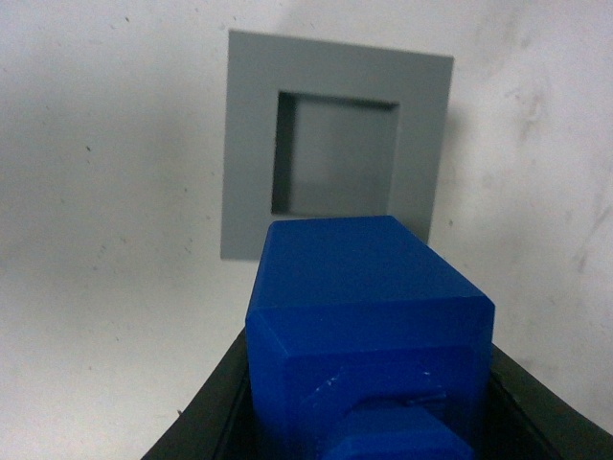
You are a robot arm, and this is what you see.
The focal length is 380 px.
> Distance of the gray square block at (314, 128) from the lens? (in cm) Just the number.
16.8
